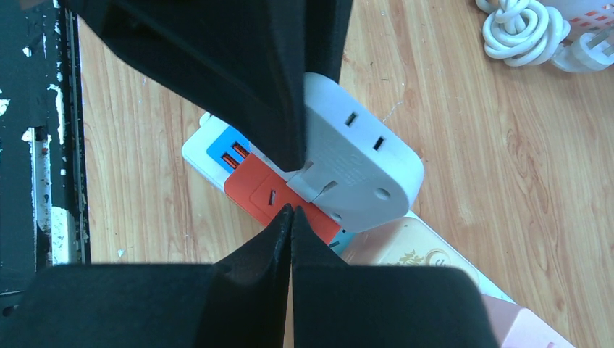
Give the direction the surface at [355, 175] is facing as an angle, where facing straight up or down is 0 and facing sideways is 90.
72°

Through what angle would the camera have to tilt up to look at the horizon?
77°

